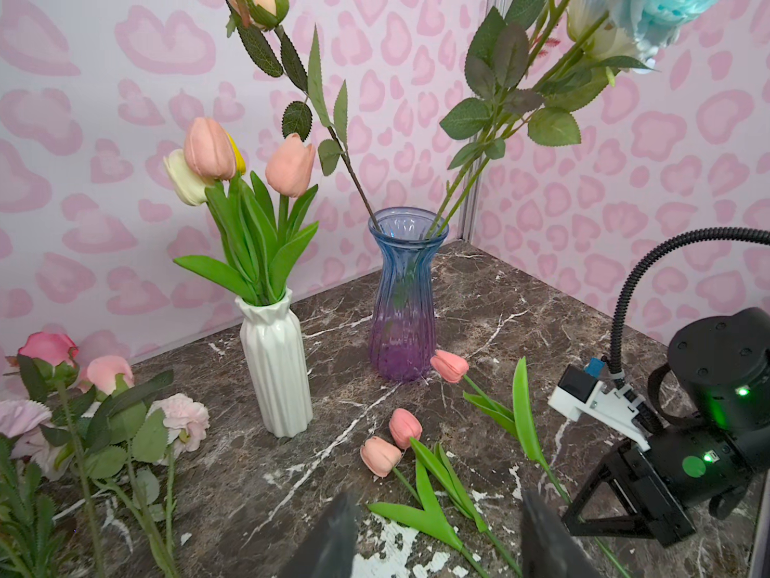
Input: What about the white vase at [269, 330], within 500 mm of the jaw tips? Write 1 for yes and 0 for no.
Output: 1
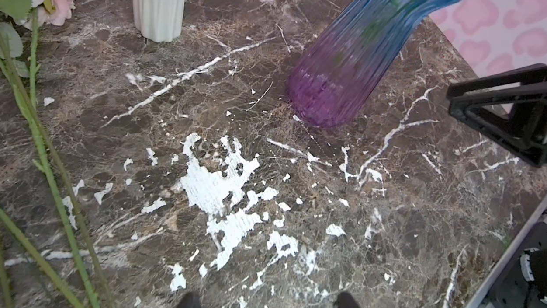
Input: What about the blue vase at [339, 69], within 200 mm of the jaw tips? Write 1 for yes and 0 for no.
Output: 0
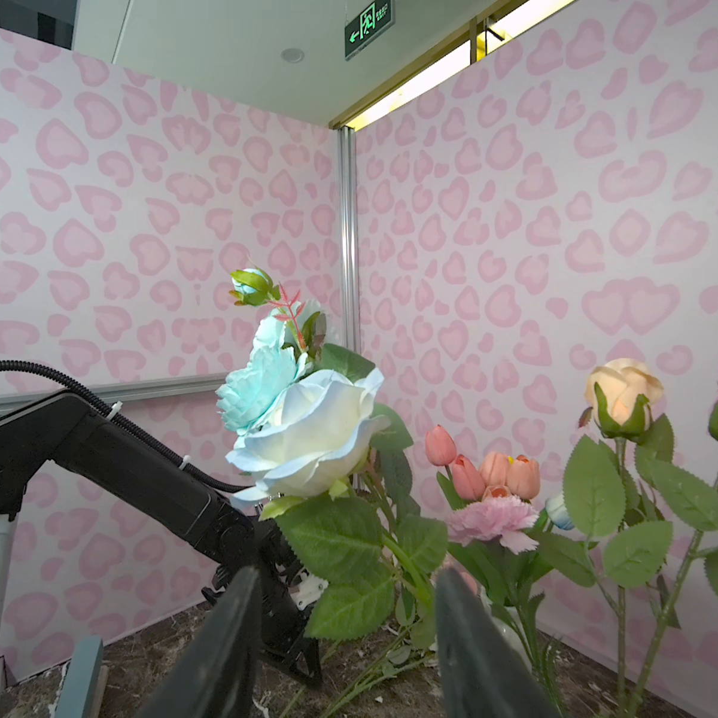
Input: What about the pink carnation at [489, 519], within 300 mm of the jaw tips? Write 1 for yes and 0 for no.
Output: 1
